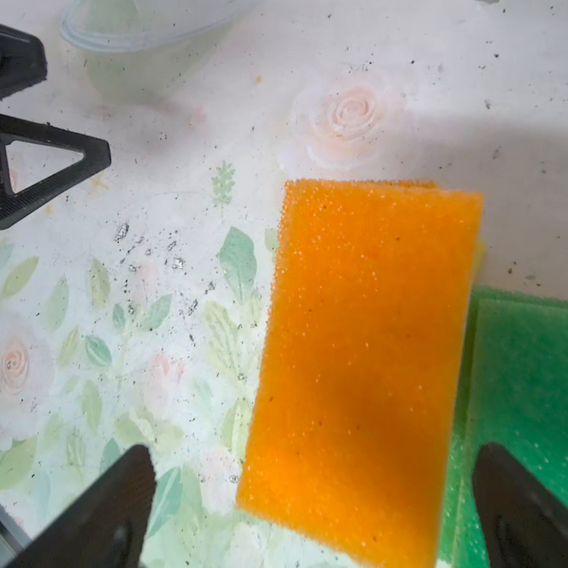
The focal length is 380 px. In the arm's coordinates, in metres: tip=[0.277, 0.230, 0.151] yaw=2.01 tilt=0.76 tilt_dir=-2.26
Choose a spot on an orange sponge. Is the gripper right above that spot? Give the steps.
Orange sponge: pixel (352, 413)
Going straight down, the gripper lands at: (355, 430)
Gap right in the picture: about -0.001 m
Gap up in the picture: about 0.005 m
Picture right, in the arm's axes = (cos(yaw), sin(yaw)) = (cos(2.01), sin(2.01)) = (-0.425, 0.905)
Picture up, in the arm's axes = (-sin(yaw), cos(yaw)) = (-0.905, -0.425)
Move = gap right * picture right + gap up * picture up = -0.001 * (-0.425, 0.905) + 0.005 * (-0.905, -0.425) = (-0.004, -0.003) m
Target = tip + move = (0.277, 0.230) + (-0.004, -0.003) = (0.273, 0.227) m
Distance to move = sqrt((-0.004)^2 + (-0.003)^2) = 0.005 m
Lined up (within 0.02 m)? 0.005 < 0.02, so yes
